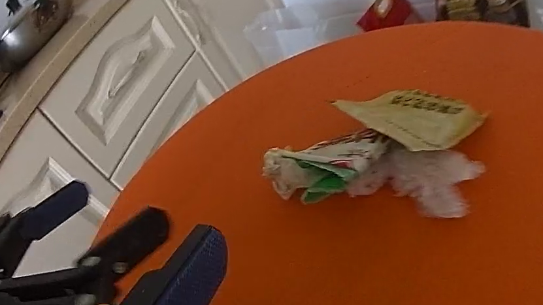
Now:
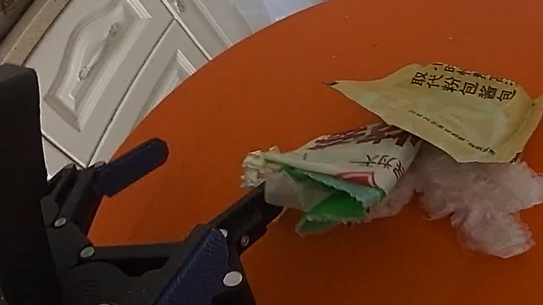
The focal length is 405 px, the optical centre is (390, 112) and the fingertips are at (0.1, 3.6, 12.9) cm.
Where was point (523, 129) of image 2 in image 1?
[463, 131]
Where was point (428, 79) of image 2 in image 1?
[403, 100]
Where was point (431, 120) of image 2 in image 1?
[399, 126]
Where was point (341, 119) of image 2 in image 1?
[338, 129]
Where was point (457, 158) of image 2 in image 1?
[411, 148]
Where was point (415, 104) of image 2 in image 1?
[390, 116]
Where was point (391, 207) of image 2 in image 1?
[370, 187]
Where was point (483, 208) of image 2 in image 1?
[432, 184]
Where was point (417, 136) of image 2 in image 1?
[387, 135]
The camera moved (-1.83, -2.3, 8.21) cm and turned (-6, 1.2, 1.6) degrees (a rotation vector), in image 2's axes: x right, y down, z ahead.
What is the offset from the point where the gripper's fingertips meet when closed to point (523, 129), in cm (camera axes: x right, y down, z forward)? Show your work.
Same point in image 1: (463, 131)
Lens distortion: small
Without the rotation = (463, 131) rotated by (6, -1.2, -1.6) degrees = (454, 87)
Parallax in x = 454 - 523 = -69 px
Pixels from centre = 454 - 390 = 64 px
Depth = (focal length × move right - pixels from centre × move ahead) / parallax = (405 × (-1.83) - 64 × 8.21) / (-69) = (-741.15 - 525.44) / (-69) = -1266.59 / (-69) = 18.4 cm
Right of the camera ≈ 6.3 cm
Down from the camera ≈ 0.8 cm
From the fingertips = (right, down, depth) - fingertips = (6.3, 0.8, 18.4) - (0.1, 3.6, 12.9) = (6.2, -2.8, 5.5) cm
Would closing now pinch that exact spot? no
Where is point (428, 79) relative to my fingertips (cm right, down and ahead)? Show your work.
Same point in image 1: (403, 100)
Lens distortion: small
Without the rotation = (403, 100) rotated by (6, -1.2, -1.6) degrees = (394, 57)
Parallax in x = 394 - 428 = -34 px
Pixels from centre = 394 - 390 = 4 px
Depth = (focal length × move right - pixels from centre × move ahead) / parallax = (405 × (-1.83) - 4 × 8.21) / (-34) = (-741.15 - 32.84) / (-34) = -773.99 / (-34) = 22.8 cm
Right of the camera = (x - centre x) × depth / focal length = (428 - 390) × 22.8 / 405 = 2.1 cm
Down from the camera = (y - centre y) × depth / focal length = (79 - 112) × 22.8 / 405 = -1.9 cm
From the fingertips = (right, down, depth) - fingertips = (2.1, -1.9, 22.8) - (0.1, 3.6, 12.9) = (2.0, -5.5, 9.9) cm
Would closing now pinch that exact spot? no
